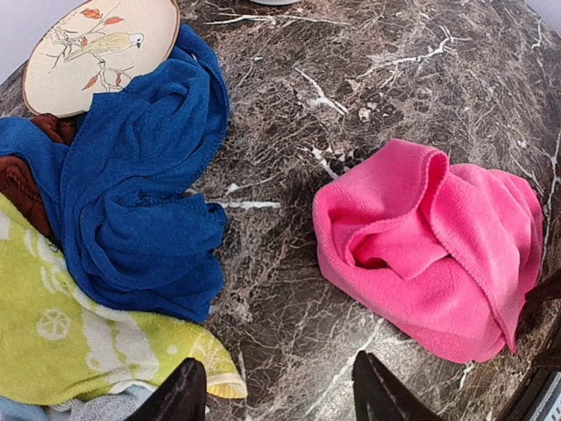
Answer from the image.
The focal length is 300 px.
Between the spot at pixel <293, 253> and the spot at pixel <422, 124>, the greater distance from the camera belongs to the spot at pixel <422, 124>.
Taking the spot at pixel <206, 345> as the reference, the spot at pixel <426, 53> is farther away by 101mm.
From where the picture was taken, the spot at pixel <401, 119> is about 271mm away.
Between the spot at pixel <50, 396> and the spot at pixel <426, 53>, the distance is 517mm.
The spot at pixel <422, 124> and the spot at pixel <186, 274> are 261mm apart.
